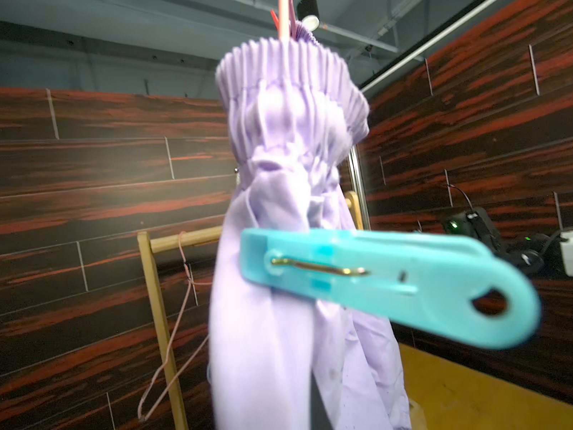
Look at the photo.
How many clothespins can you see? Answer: You can see one clothespin.
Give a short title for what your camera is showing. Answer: Turquoise Clothespin and Hanging Lavender Garment
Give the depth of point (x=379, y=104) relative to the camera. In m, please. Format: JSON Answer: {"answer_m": 0.917}
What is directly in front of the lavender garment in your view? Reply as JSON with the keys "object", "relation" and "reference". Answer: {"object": "turquoise clothespin", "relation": "in front of", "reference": "lavender garment"}
